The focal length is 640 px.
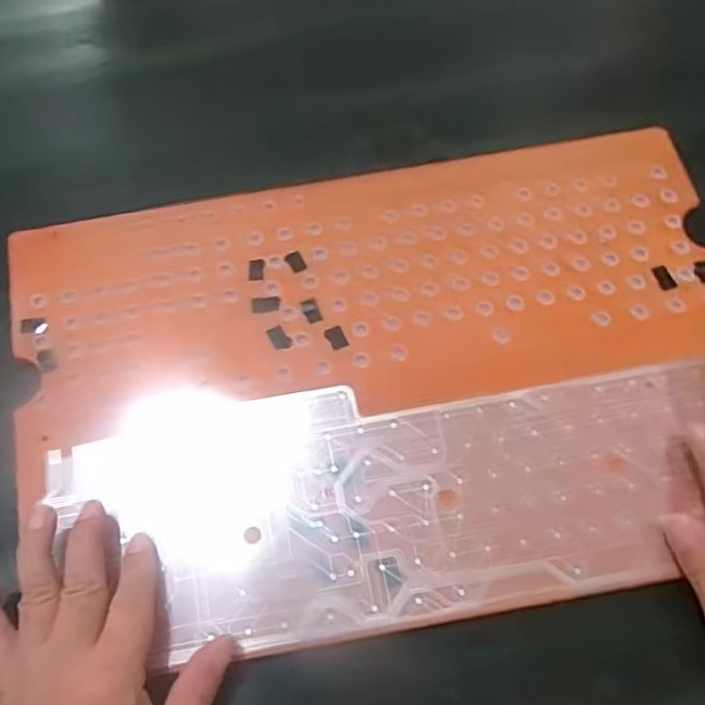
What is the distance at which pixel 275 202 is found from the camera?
418 millimetres

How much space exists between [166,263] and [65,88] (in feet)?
0.67

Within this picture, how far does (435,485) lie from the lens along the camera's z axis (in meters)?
0.34

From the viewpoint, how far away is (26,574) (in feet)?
0.92

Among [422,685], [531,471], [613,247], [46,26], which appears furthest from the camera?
[46,26]

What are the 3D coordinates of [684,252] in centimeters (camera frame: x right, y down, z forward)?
(20.1, -5.8, 42.0)

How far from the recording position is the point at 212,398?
359 millimetres

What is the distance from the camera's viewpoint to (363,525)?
33.0cm

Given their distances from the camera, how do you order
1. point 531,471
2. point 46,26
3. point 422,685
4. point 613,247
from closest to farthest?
point 422,685, point 531,471, point 613,247, point 46,26

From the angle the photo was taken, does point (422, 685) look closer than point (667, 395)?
Yes

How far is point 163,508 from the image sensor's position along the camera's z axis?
1.080ft

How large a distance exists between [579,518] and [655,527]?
0.04 m

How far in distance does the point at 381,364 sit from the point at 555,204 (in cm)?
15.9

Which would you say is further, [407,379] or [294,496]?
[407,379]

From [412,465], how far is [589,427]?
101 mm

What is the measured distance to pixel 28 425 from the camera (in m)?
0.34

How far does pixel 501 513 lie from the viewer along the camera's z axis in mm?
338

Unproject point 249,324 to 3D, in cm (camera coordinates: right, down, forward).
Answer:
(-6.2, -1.6, 37.9)

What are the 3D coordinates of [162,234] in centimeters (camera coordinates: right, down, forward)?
(-12.0, -7.3, 40.2)

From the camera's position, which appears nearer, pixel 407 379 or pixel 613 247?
pixel 407 379

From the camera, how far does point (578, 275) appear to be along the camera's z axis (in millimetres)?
408

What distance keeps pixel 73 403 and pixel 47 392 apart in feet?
0.06

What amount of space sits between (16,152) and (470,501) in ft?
1.31
